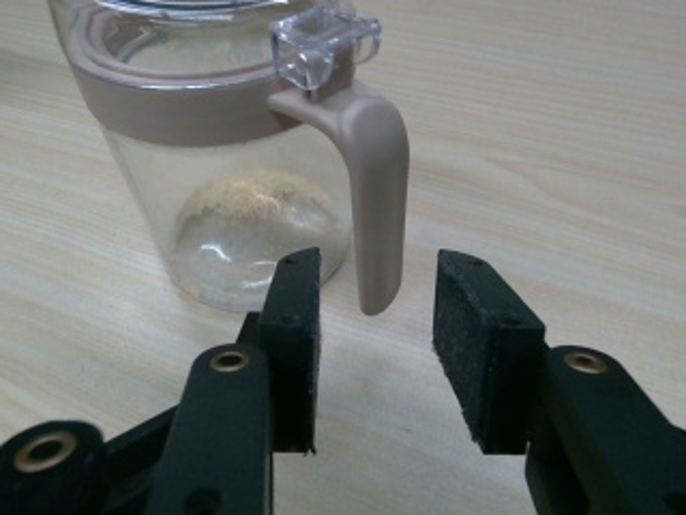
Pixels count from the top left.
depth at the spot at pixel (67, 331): 0.17 metres
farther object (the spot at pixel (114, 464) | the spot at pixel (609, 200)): the spot at pixel (609, 200)
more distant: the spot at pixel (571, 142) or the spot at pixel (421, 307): the spot at pixel (571, 142)
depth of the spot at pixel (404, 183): 0.11 metres
